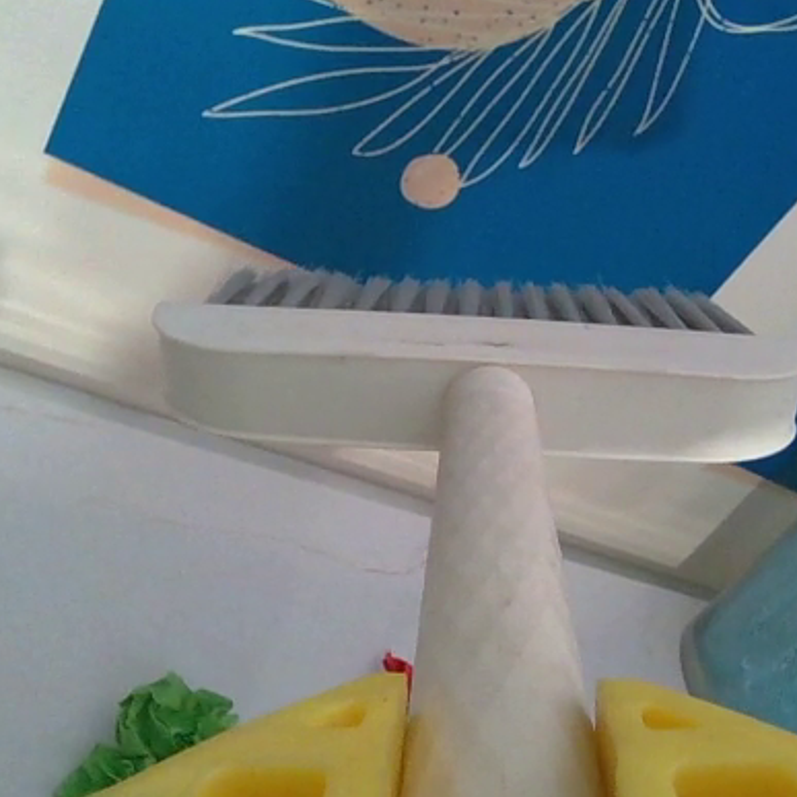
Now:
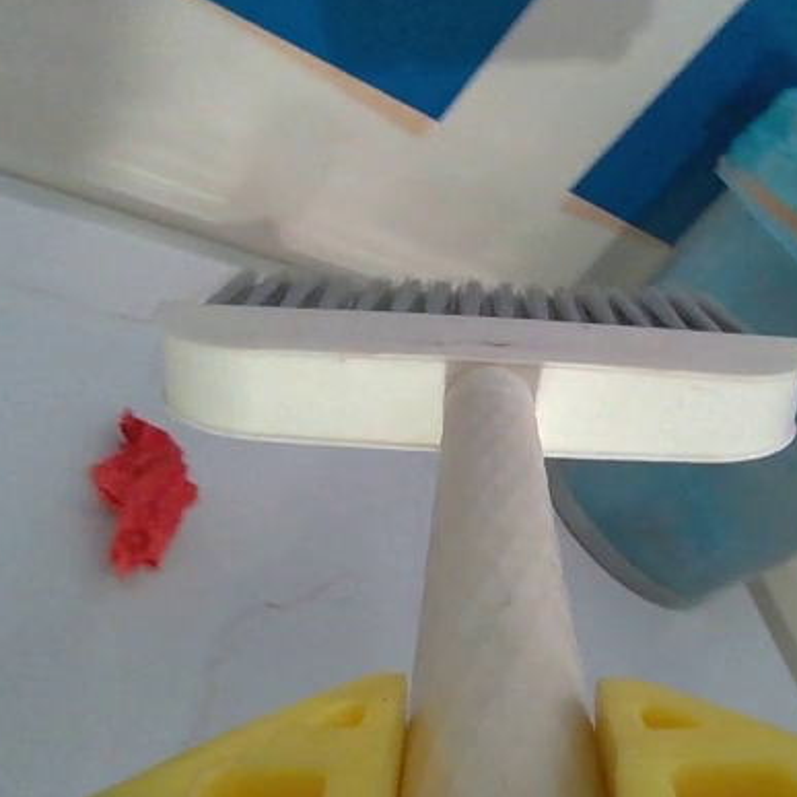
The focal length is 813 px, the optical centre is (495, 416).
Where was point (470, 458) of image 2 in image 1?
moved
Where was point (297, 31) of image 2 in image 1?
hidden
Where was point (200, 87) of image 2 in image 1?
hidden
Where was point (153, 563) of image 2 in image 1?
hidden
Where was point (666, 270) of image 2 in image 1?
out of view
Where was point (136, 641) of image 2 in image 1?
out of view
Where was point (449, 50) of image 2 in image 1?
hidden
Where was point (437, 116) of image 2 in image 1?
hidden
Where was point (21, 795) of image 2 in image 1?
out of view
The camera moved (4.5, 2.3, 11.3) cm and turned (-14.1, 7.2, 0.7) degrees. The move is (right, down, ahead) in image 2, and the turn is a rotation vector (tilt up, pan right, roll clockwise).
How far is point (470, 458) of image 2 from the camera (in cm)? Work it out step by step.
Match in image 1: it moved, so can't triangulate
Depth by eye ≈ 14.0 cm
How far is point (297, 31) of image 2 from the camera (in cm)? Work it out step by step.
Match in image 1: hidden, so can't triangulate
Depth by eye ≈ 43.6 cm
